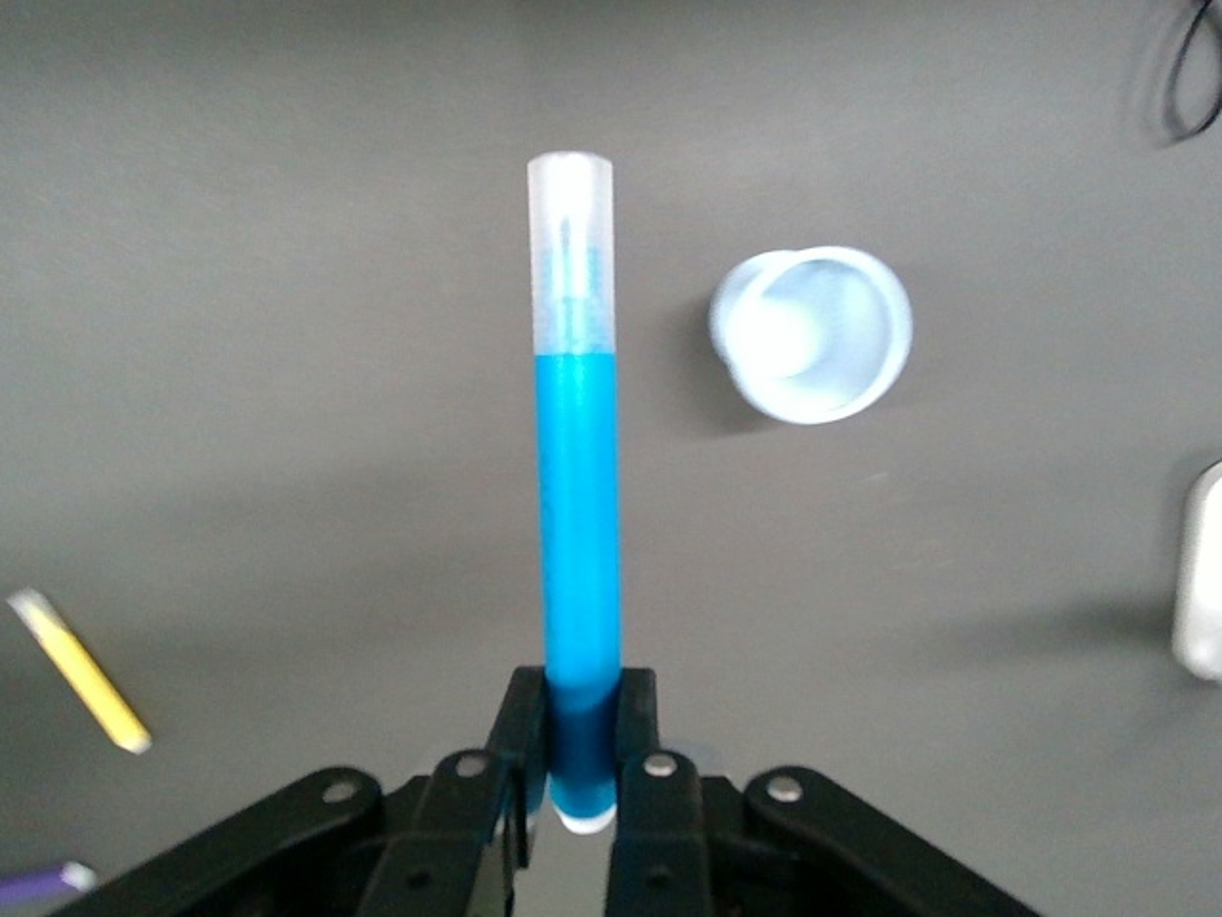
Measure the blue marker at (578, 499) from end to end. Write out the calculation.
Real span: about 13.0 cm
Edges: (569, 153), (588, 831)
Span in pixels = sqrt((588 - 569)^2 + (831 - 153)^2) = 678 px
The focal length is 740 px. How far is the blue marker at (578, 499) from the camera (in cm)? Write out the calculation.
Depth = focal length * real span / span in pixels = 740 * 13.0 / 678 = 14.2 cm
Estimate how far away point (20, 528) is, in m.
0.49
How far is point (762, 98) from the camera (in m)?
0.44
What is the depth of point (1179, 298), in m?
0.48
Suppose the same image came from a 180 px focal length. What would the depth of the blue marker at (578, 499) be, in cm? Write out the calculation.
Depth = focal length * real span / span in pixels = 180 * 13.0 / 678 = 3.5 cm
